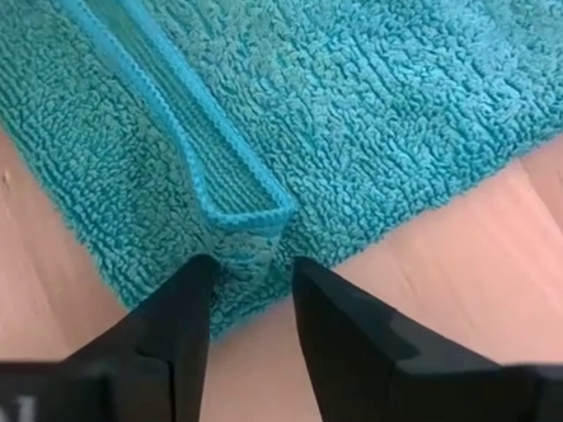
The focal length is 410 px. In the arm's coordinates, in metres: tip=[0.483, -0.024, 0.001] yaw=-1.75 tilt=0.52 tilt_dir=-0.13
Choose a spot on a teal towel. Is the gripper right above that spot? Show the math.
Teal towel: at (247, 113)
Where the gripper would land: (258, 273)
Error right in the picture ≈ -0.002 m
Error up in the picture ≈ 0.046 m
Picture right, in the arm's axes = (cos(yaw), sin(yaw)) = (cos(-1.75), sin(-1.75)) = (-0.178, -0.984)
Picture up, in the arm's axes = (-sin(yaw), cos(yaw)) = (0.984, -0.178)
Move = error right × picture right + error up × picture up = -0.002 × (-0.178, -0.984) + 0.046 × (0.984, -0.178) = (0.046, -0.006) m
New position = tip + move = (0.483, -0.024) + (0.046, -0.006) = (0.529, -0.030) m
Distance to move = √(0.046² + (-0.006)²) = 0.046 m
Lined up (within 0.02 m)? 0.046 ≥ 0.02, so no
